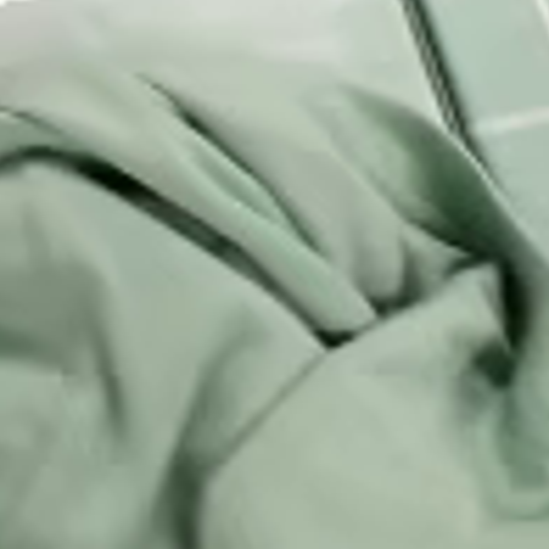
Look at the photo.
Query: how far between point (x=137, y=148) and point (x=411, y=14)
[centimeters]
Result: About 10.5 centimeters.
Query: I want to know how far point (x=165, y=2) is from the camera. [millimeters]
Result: Depth: 377 millimeters.
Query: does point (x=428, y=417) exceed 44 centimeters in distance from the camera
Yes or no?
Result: no
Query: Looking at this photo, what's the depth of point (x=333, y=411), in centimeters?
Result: Depth: 32.5 centimeters.
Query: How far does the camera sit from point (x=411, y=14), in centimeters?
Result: Roughly 39.1 centimeters.
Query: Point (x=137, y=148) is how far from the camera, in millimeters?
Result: The camera is 332 millimeters from point (x=137, y=148).
